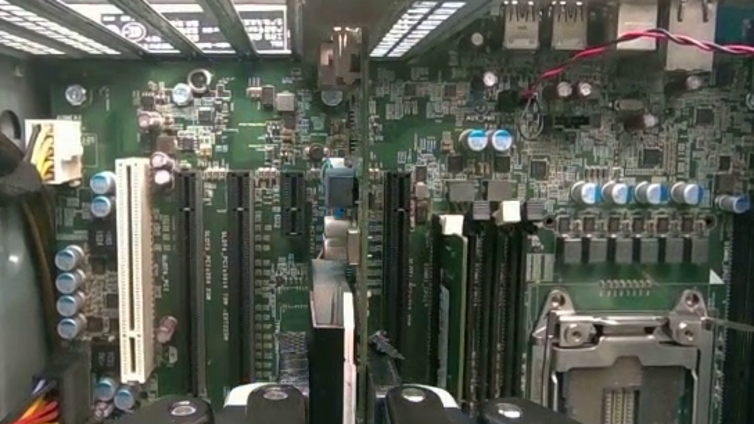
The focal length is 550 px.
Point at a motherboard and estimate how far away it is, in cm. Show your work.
Pixel: (527, 244)
Endpoints: (58, 277), (730, 237)
Span in pixels = sqrt((730 - 58)^2 + (277 - 237)^2) = 673 px
Real span: about 27.1 cm
Depth = focal length * real span / span in pixels = 550 * 27.1 / 673 = 22.1 cm
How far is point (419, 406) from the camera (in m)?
0.104
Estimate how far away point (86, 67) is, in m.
0.212
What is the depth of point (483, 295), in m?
0.219
